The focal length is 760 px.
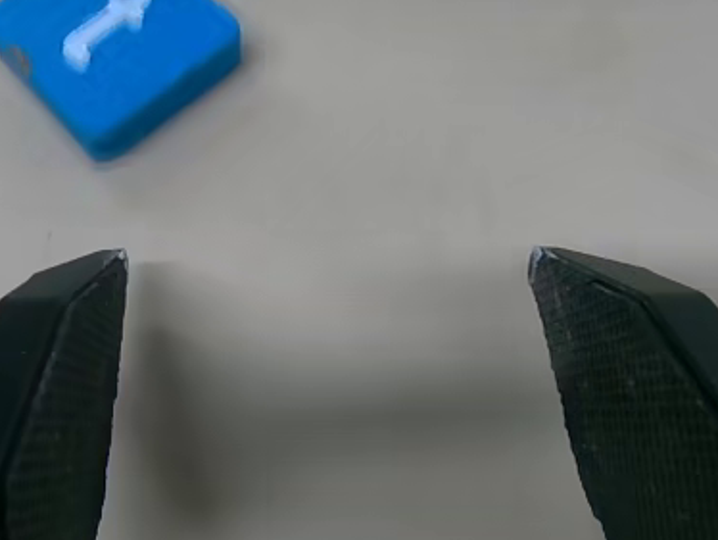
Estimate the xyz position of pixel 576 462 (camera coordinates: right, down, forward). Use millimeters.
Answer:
(25, 22, 95)

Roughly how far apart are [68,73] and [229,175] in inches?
1.12

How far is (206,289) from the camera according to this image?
0.350ft

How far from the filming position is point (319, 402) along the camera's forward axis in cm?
10.3

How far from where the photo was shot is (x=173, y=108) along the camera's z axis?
113 millimetres

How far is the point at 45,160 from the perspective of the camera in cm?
11.1

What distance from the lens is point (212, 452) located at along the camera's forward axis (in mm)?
99

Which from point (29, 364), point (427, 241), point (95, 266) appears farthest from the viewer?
point (427, 241)

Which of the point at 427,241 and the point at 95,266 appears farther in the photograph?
the point at 427,241

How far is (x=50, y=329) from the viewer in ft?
0.232

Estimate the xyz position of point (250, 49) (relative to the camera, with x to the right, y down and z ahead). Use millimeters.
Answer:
(-18, -36, 121)

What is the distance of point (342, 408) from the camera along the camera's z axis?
103 mm

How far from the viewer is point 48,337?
0.229 feet

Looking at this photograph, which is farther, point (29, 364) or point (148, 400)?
point (148, 400)

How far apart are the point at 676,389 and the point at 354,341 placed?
0.043m

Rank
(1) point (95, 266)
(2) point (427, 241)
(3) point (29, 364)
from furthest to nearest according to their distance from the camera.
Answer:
(2) point (427, 241) → (1) point (95, 266) → (3) point (29, 364)

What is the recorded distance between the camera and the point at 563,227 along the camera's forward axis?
114 mm

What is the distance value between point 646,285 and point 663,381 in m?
0.012

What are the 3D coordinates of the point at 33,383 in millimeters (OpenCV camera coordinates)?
(-29, 10, 65)

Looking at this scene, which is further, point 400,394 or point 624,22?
point 624,22

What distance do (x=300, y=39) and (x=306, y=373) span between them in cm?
5.5

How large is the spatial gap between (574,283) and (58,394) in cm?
5.9
